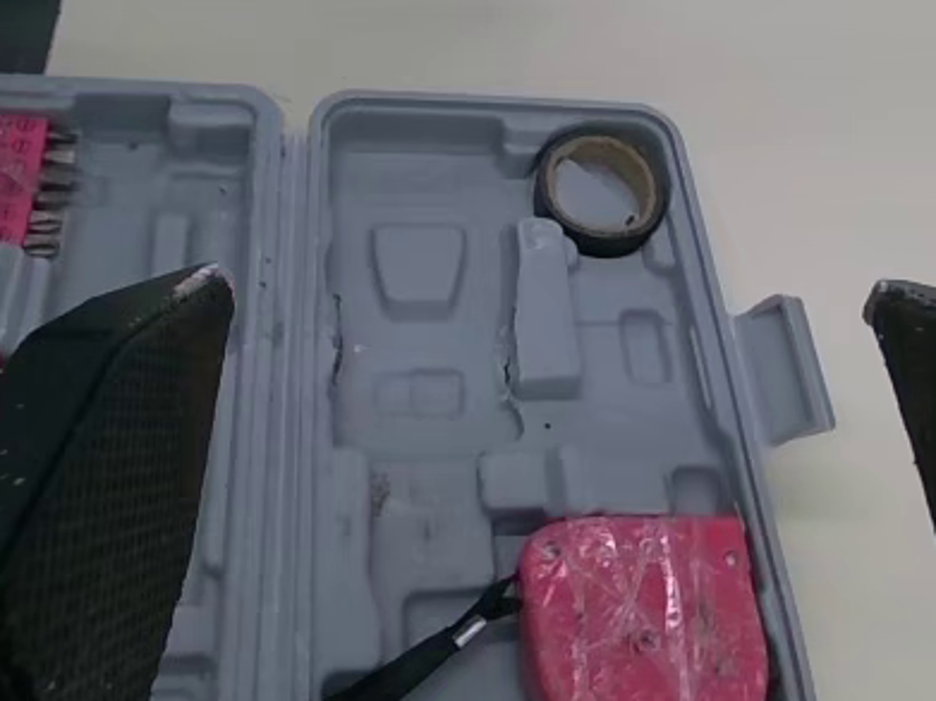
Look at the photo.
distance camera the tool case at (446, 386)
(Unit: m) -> It's 0.258 m away.
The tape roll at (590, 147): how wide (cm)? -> About 4.2 cm, judging by the image.
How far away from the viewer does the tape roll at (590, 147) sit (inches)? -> Around 11.9 in.
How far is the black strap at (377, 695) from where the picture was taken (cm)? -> Somewhere near 20.4 cm.
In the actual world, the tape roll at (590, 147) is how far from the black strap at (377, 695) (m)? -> Around 0.173 m.
